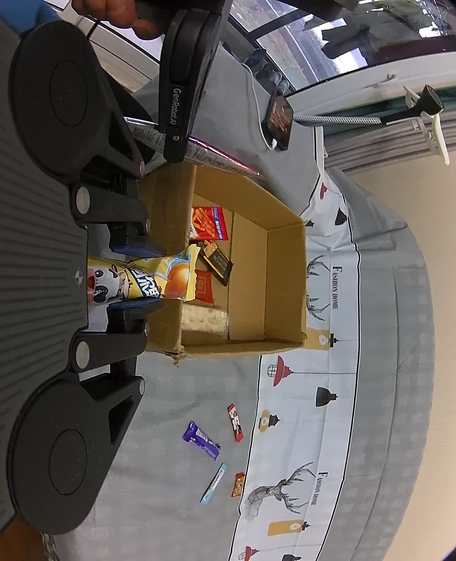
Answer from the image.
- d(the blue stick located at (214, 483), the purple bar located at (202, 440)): 14.1 cm
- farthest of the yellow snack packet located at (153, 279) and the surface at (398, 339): The surface at (398, 339)
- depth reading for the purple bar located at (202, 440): 41.8 cm
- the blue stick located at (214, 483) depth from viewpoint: 43.6 cm
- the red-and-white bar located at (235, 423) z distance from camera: 51.2 cm
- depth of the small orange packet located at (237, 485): 47.9 cm
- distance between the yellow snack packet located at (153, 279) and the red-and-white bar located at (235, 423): 49.9 cm
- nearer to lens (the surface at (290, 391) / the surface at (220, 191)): The surface at (220, 191)
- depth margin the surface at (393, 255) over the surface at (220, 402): 18.0 cm
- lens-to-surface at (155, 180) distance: 36.7 cm
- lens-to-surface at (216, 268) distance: 46.2 cm
